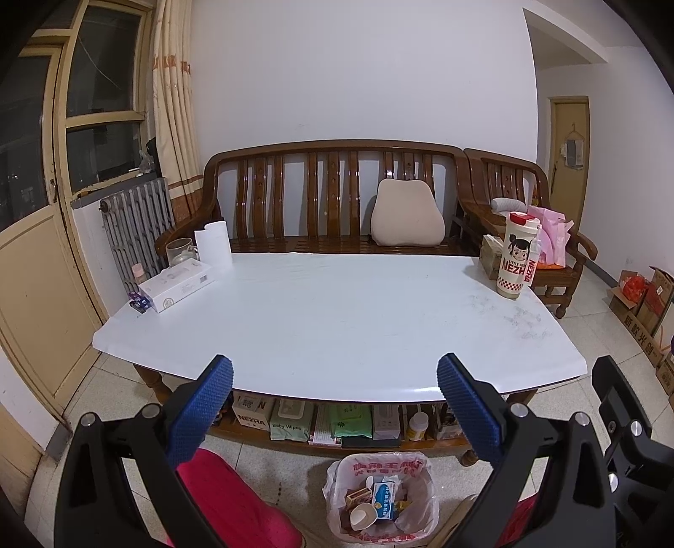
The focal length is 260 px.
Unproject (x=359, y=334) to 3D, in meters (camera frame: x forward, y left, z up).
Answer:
(0.453, -0.044, -0.089)

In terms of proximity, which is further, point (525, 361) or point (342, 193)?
point (342, 193)

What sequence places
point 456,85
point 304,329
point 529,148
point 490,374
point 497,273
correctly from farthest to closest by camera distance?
point 529,148
point 456,85
point 497,273
point 304,329
point 490,374

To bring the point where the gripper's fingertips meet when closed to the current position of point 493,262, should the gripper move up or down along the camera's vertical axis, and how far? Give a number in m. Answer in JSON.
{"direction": "up", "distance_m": 0.089}

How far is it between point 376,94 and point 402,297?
1.394 m

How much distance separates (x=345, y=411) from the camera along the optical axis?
2.004 ft

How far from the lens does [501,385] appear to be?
0.321 metres

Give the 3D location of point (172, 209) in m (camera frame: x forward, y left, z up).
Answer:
(1.267, 0.954, 0.439)

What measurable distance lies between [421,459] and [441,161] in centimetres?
158.4

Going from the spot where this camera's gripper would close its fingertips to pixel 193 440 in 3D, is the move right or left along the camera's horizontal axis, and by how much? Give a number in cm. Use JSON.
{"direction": "left", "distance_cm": 4.9}

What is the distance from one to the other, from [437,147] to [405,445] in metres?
1.560

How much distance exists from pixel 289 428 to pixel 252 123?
5.483ft

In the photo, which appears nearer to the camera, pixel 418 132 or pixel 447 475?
pixel 447 475

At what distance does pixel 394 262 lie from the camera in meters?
0.699

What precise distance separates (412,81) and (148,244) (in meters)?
1.816

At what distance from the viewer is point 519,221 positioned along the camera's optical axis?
425mm

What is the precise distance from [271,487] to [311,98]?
6.237 ft

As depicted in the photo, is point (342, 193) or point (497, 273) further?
point (342, 193)

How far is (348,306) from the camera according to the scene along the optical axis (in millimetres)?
528

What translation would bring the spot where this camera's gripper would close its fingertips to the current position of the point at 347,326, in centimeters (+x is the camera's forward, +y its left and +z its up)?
(34.1, -2.4, -4.4)

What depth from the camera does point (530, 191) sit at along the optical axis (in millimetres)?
1388

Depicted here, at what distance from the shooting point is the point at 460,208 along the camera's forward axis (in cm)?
139.2

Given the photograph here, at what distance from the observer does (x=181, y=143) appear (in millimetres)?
1178

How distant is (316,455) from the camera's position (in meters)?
0.703

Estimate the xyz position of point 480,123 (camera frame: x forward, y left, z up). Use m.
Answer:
(1.267, -0.969, 1.062)

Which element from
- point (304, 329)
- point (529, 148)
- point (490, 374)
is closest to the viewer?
point (490, 374)

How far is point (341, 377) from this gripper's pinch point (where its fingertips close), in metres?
0.262
